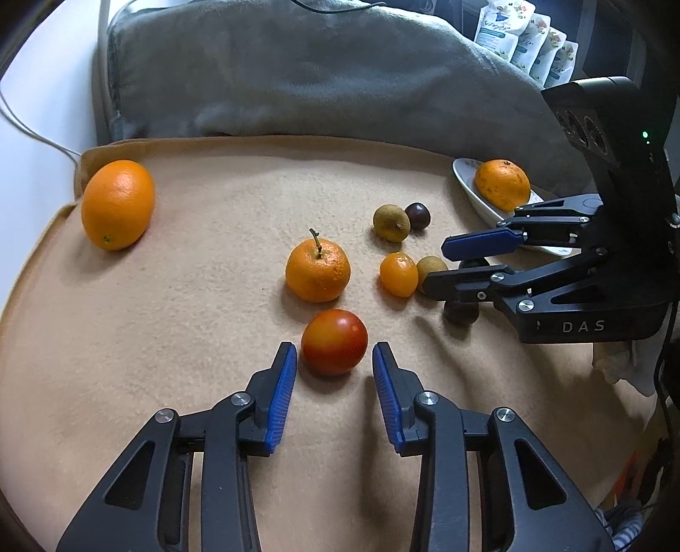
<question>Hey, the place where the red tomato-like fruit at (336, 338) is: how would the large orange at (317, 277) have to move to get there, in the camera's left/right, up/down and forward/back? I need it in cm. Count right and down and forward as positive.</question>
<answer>[1.0, 2.7, -2.4]</answer>
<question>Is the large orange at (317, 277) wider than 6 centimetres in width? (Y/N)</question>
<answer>N</answer>
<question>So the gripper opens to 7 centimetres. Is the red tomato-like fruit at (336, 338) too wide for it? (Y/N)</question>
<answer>N</answer>
